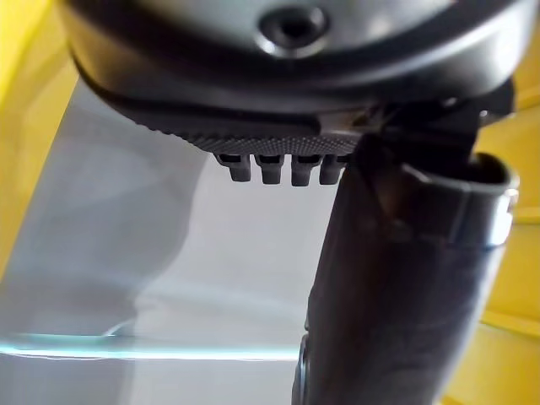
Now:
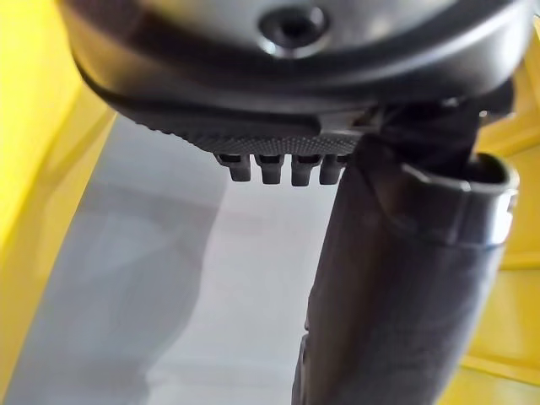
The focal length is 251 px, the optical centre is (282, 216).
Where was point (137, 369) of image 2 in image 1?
[126, 297]
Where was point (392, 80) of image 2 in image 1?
on the gripper
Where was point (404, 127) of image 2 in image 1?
on the gripper
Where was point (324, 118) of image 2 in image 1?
on the gripper
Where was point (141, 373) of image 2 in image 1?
[130, 300]
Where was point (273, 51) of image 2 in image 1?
moved
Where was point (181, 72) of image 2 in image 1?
on the gripper
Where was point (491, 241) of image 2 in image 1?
on the gripper
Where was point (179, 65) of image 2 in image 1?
on the gripper
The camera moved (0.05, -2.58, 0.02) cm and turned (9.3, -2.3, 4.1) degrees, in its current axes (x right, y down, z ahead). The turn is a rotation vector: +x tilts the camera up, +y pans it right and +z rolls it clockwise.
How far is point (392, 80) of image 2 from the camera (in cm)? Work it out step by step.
In image 1: it moves with the camera, so can't triangulate
Depth ≈ 4.6 cm
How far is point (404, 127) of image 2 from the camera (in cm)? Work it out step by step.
In image 1: it moves with the camera, so can't triangulate
Depth ≈ 5.2 cm
